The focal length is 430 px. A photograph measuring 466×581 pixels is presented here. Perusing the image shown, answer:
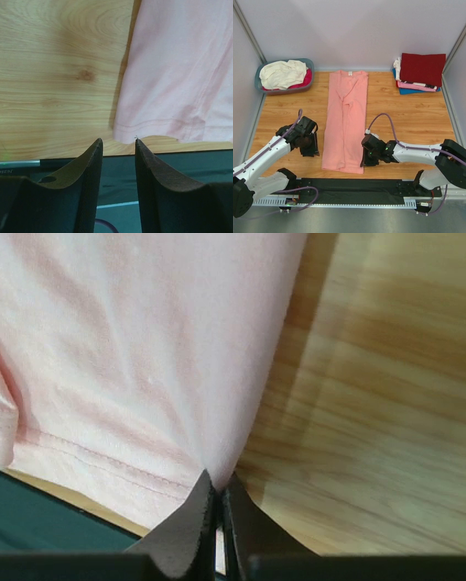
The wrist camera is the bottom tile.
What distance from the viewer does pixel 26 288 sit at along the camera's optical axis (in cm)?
14.3

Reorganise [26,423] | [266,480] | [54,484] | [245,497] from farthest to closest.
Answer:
[54,484], [26,423], [266,480], [245,497]

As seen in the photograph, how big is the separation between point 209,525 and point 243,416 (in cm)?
3.9

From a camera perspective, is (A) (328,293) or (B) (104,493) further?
(B) (104,493)

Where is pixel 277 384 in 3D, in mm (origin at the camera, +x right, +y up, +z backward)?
(12, 6, -121)

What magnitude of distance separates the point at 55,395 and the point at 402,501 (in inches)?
5.11

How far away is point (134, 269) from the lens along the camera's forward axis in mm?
121

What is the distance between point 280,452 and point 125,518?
9.5cm

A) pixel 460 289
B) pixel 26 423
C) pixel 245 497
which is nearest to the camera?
pixel 460 289

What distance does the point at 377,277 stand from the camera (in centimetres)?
9.5

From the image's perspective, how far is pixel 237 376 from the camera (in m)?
0.12

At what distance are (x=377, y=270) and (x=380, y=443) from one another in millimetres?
46

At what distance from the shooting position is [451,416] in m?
0.10

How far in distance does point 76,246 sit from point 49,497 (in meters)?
0.14

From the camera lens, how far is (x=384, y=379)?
0.11m

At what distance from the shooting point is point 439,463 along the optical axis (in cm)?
11.2

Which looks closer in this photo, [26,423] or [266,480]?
[266,480]

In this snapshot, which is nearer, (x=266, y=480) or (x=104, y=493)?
(x=266, y=480)

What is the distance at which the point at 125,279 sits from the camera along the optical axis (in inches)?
4.89

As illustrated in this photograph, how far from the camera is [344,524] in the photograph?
137 millimetres

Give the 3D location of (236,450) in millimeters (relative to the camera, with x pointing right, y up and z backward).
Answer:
(1, -14, -137)

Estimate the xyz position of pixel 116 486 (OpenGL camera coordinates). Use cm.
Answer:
(-4.9, -3.4, -17.8)
